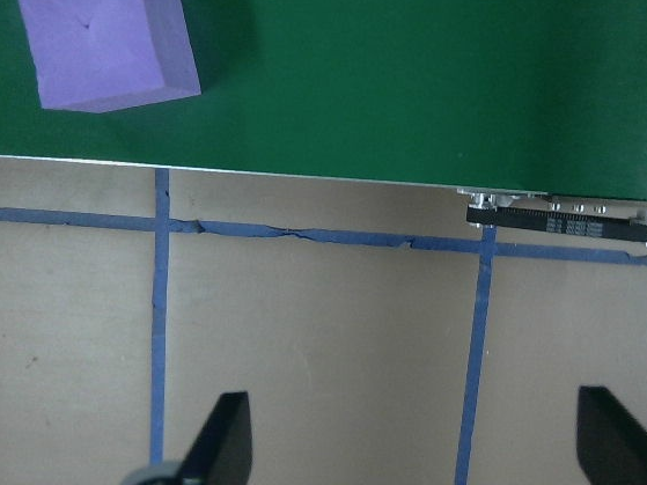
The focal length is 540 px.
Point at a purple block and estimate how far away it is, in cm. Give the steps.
Position in the image: (109, 34)
Opposite edges: (32, 53), (184, 20)
Span in the image = √((184 − 32)² + (53 − 20)²) = 156 px
Actual span ≈ 7.7 cm
Distance from the camera = focal length × actual span / span in the image = 540 × 7.7 / 156 = 26.7 cm
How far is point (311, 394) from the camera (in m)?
0.413
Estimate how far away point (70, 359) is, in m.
0.407
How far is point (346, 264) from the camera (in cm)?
39.9
